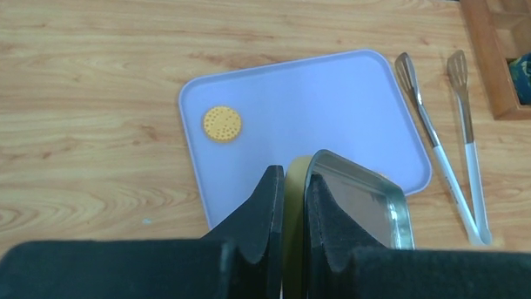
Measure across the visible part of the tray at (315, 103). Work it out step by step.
Real size ~ 31.1 cm
Opposite edges: (191, 154), (410, 117)
Size in the image = sqrt((410 - 191)**2 + (154 - 117)**2) = 222 px
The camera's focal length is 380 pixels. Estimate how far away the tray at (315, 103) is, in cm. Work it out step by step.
Distance from the camera = focal length * real size / size in the image = 380 * 31.1 / 222 = 53.2 cm
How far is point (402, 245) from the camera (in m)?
0.272
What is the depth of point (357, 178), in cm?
22.3
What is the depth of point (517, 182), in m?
0.561
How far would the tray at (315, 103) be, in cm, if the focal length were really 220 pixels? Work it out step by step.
Distance from the camera = focal length * real size / size in the image = 220 * 31.1 / 222 = 30.8 cm
